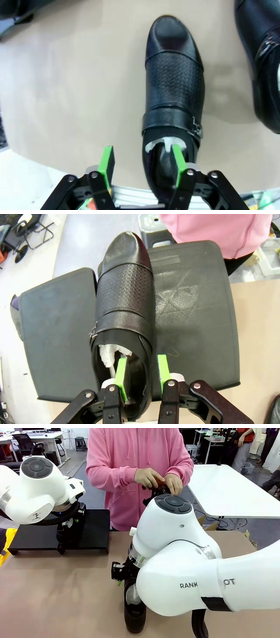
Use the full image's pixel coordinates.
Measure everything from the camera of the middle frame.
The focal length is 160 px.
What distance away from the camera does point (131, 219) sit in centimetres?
161.9

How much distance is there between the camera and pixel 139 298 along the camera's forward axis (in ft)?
0.593

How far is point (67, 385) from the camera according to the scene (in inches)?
10.90

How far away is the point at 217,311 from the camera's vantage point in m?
0.230

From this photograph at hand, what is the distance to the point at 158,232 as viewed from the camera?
3.168 ft

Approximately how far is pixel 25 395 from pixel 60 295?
1.893 meters

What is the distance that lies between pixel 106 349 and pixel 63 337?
14.1 centimetres

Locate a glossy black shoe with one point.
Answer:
(125,297)

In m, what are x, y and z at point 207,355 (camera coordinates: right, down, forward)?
(0.105, 0.054, 0.235)

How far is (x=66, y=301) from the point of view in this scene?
0.266m

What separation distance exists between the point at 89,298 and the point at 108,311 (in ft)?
0.328

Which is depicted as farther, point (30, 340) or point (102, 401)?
point (30, 340)

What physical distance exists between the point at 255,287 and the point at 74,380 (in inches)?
17.75

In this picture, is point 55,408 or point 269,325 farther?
point 55,408

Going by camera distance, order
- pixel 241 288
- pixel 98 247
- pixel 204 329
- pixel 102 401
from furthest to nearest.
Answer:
1. pixel 98 247
2. pixel 241 288
3. pixel 204 329
4. pixel 102 401

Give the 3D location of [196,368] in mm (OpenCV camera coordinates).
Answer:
(88, 75, 239)

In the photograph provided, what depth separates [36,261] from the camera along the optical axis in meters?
1.776

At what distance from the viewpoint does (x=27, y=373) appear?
1.432 meters

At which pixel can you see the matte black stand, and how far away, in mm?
(192, 315), 236 mm
